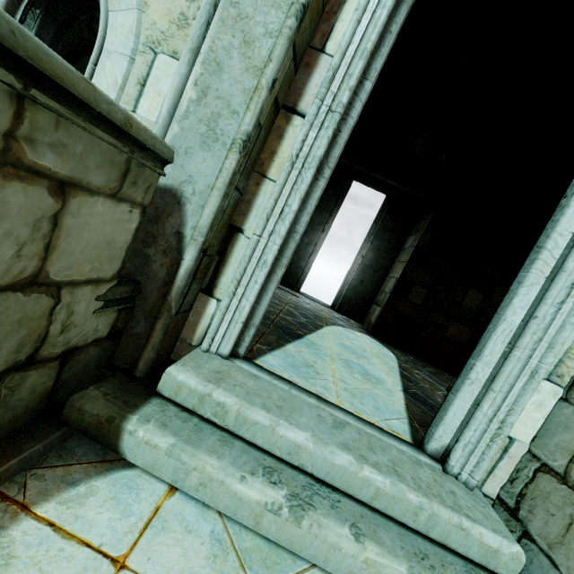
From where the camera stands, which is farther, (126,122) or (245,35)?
(245,35)

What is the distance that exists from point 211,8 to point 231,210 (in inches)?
43.9

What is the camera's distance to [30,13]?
7.33ft

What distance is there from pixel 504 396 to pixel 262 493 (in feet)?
5.65

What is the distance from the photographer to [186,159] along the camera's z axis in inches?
68.4

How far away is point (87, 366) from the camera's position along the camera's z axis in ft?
5.44

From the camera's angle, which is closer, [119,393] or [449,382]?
[119,393]

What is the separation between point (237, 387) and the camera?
1.86m

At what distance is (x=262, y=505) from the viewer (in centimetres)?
141

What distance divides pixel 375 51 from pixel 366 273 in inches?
271

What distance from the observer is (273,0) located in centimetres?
162

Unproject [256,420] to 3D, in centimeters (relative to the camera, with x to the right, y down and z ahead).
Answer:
(-18, 79, 169)

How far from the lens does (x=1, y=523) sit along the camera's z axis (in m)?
1.08

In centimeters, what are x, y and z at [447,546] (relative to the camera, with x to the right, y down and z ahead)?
(91, 147, 163)

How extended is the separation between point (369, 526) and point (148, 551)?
1.09 meters

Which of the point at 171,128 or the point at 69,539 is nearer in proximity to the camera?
the point at 69,539

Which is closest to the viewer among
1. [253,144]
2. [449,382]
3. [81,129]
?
[81,129]

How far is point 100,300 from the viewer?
4.95ft

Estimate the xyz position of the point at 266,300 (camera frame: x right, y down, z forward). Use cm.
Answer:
(-16, 11, 222)

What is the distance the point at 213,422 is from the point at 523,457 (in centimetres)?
214

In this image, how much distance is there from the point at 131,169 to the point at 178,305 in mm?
907

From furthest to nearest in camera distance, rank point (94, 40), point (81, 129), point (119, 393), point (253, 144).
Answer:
point (94, 40) > point (253, 144) > point (119, 393) > point (81, 129)

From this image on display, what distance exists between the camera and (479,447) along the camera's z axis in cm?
199
